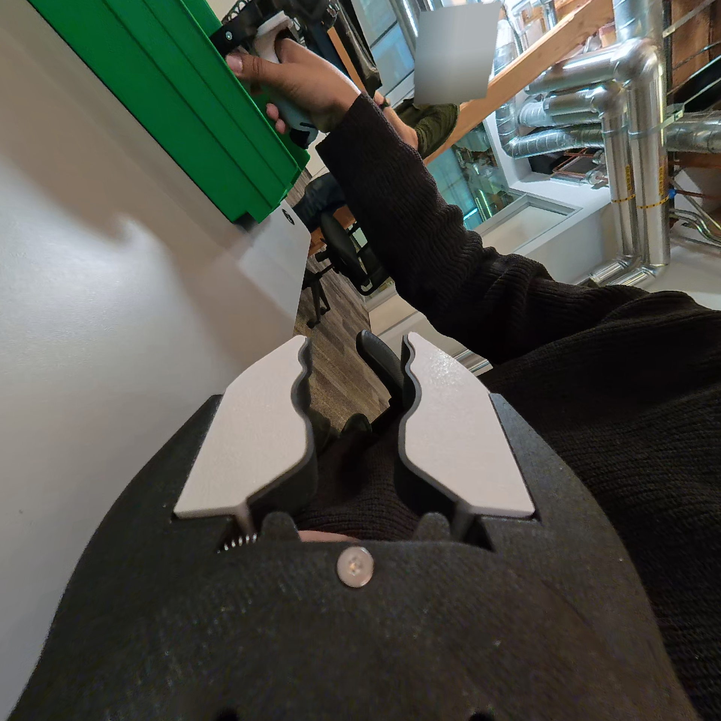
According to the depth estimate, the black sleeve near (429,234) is 0.38 metres from the camera.
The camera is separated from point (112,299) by 0.17 metres.
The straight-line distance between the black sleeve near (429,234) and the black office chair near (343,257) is 1.73 metres.
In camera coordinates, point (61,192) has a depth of 0.18 metres.
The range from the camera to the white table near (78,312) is 0.15 metres.
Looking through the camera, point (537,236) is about 3.19 metres away.
